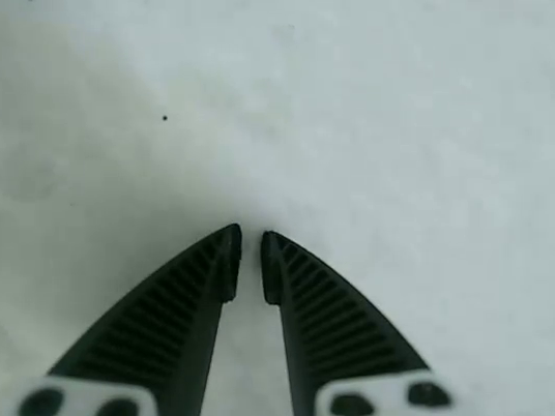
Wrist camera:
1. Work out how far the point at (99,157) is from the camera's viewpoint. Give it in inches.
About 4.9 inches.
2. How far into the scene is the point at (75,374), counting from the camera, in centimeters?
About 8.5 centimeters.
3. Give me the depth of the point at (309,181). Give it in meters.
About 0.127 meters.
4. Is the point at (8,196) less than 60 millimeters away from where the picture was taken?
No.
